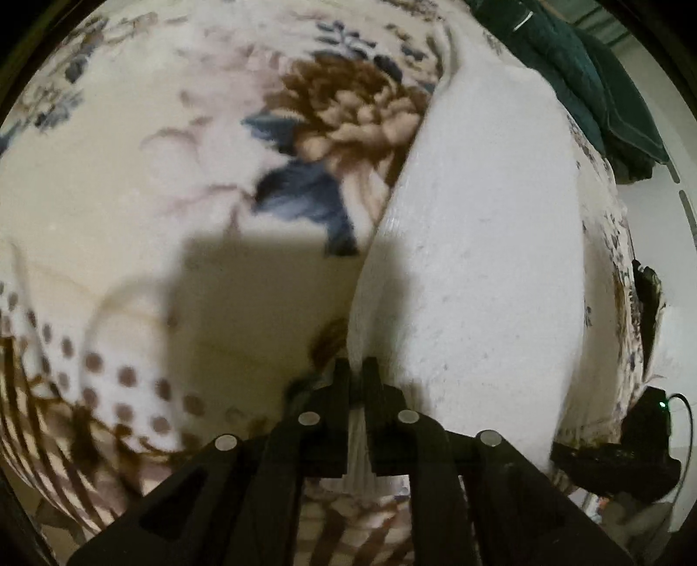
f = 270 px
Order the surface at column 238, row 272 and the white garment at column 479, row 244 by distance to the camera: which is closest?
the surface at column 238, row 272
Please compute the straight-line distance between the surface at column 225, row 294 and the surface at column 489, row 389.
5.9 inches
Estimate the distance between the camera and the surface at column 214, row 427.
3.7 inches
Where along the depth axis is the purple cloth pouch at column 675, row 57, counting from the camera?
I don't see a purple cloth pouch.
